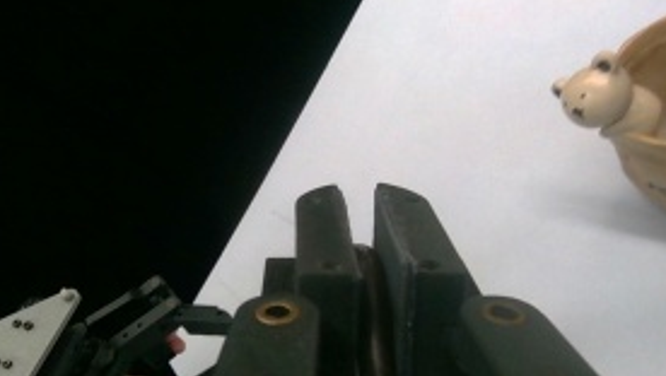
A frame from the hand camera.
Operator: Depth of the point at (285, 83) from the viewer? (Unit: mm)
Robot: 1301 mm.
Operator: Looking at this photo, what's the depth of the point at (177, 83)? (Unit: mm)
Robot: 1147 mm.
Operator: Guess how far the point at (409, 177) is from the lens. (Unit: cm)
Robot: 42.5 cm.
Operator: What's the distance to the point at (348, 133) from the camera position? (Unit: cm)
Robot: 51.6 cm.
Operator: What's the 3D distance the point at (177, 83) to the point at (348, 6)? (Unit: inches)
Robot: 19.7 in.
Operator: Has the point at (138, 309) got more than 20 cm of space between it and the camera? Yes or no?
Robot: Yes.
